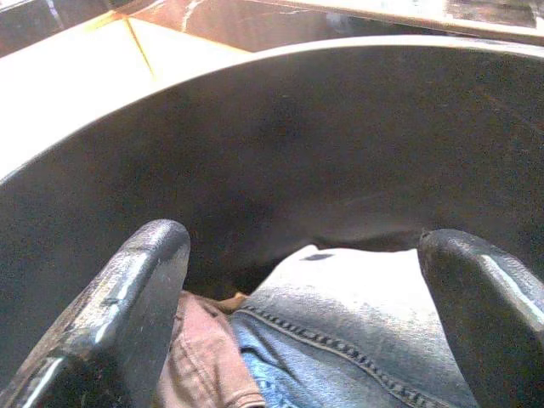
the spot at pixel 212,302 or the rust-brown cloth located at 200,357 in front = The rust-brown cloth located at 200,357.
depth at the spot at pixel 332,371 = 24.6 centimeters.
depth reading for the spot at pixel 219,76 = 20.9 centimeters.
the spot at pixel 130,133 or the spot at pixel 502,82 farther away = The spot at pixel 130,133.
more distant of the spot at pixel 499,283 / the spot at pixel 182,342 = The spot at pixel 182,342.
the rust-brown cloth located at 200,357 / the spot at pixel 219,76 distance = 18.8 centimeters.
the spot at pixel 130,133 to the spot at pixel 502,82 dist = 20.6 centimeters.
